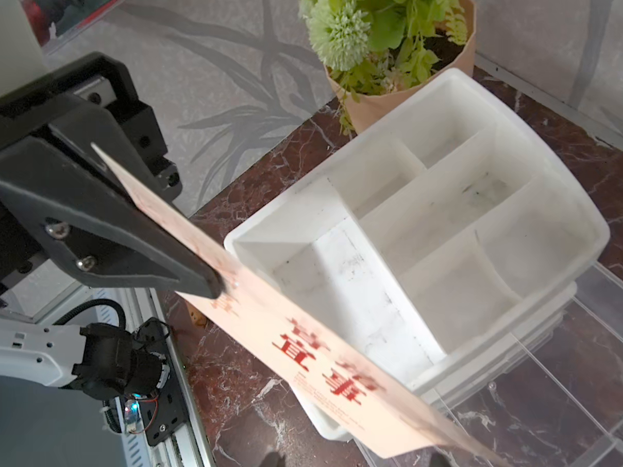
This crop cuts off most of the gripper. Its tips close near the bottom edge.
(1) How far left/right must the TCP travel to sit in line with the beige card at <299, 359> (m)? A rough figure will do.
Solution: left: 0.02
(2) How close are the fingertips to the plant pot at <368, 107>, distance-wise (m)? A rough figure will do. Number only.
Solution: 0.42
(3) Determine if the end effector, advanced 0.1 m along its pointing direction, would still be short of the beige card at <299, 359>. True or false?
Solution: false
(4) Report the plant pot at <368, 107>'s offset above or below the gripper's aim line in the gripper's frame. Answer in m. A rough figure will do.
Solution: up: 0.06
